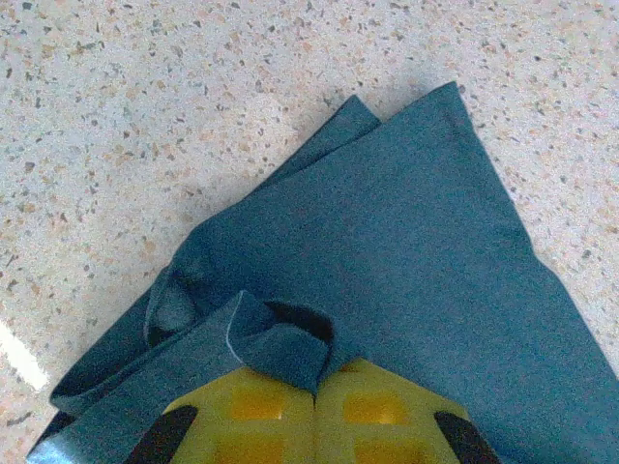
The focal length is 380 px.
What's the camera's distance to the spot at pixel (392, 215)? 15.0 cm
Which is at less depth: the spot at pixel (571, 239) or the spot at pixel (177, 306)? The spot at pixel (177, 306)
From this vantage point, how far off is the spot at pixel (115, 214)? 13.1 cm
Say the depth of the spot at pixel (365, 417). 7.2 cm
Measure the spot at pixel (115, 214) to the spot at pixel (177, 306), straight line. 3.9 cm
